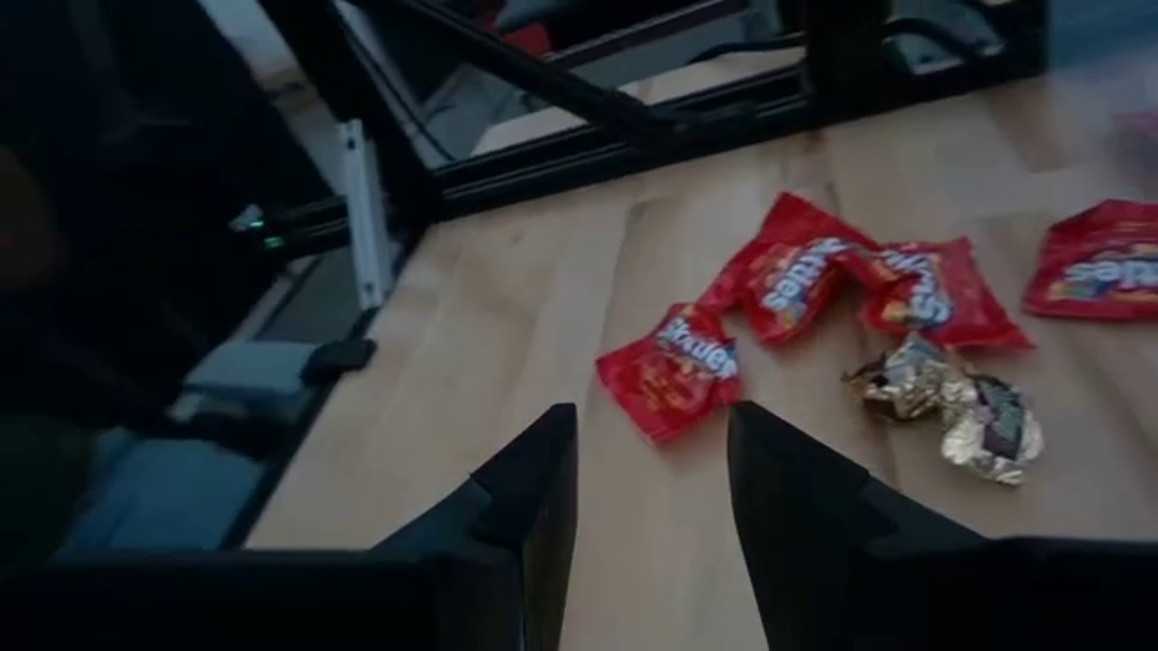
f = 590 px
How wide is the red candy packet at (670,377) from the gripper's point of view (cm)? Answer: 6.3 centimetres
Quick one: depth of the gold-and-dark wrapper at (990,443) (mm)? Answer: 199 millimetres
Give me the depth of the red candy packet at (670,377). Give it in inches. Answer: 11.1 inches
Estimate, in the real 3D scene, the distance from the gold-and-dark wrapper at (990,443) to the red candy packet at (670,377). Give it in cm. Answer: 12.9 centimetres
